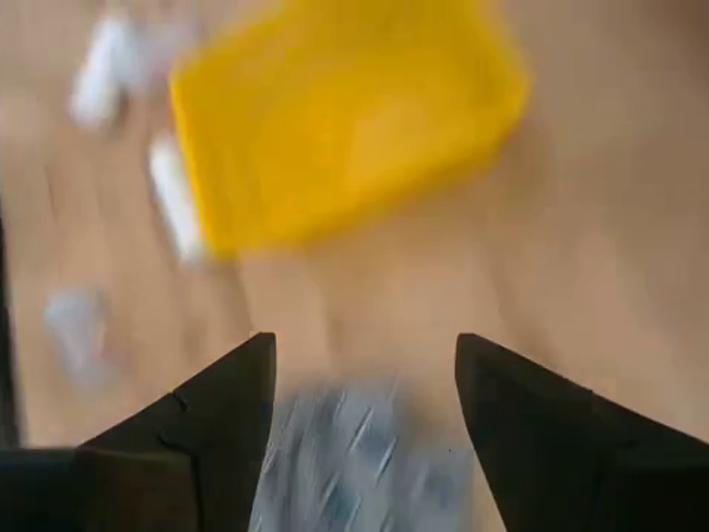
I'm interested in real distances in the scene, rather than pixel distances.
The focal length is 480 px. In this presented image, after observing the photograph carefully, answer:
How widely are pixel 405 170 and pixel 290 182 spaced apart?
9.3cm

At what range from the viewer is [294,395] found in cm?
25.5

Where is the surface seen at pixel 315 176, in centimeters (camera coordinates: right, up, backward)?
(-2.2, 5.0, -26.9)

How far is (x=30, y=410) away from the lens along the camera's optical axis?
0.33 metres

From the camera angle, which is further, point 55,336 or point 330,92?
point 55,336

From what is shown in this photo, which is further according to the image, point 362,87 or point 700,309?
point 362,87

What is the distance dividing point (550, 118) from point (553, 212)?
4.6 cm

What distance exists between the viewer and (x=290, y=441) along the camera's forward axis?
25.1 cm

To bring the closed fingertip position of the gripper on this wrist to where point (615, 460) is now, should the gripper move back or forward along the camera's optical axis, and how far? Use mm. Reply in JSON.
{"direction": "back", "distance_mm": 49}

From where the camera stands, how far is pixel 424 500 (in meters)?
0.22

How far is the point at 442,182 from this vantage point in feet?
0.79

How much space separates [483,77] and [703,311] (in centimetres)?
14.0

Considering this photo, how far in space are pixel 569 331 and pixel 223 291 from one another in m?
0.19

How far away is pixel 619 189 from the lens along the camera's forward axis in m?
0.21

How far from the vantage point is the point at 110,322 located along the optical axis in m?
0.31

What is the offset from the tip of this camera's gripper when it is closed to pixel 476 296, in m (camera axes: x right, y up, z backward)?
(0.053, 0.005, -0.120)

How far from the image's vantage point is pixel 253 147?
0.906 ft

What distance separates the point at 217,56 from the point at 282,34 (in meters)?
0.04

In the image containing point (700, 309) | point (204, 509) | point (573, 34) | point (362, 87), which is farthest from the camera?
point (362, 87)

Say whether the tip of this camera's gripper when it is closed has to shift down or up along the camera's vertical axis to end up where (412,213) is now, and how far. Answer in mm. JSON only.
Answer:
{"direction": "up", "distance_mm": 46}

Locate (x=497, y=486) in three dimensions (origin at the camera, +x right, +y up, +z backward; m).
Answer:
(0.026, -0.041, -0.089)

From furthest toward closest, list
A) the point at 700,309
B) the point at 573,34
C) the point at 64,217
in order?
1. the point at 64,217
2. the point at 573,34
3. the point at 700,309

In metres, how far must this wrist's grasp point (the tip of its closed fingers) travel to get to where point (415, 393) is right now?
0.13

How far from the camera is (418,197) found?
0.25 m

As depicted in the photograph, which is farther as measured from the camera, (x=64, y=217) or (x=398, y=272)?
(x=64, y=217)

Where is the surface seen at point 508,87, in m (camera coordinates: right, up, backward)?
(0.061, 0.071, -0.194)

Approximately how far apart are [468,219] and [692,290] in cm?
9.5
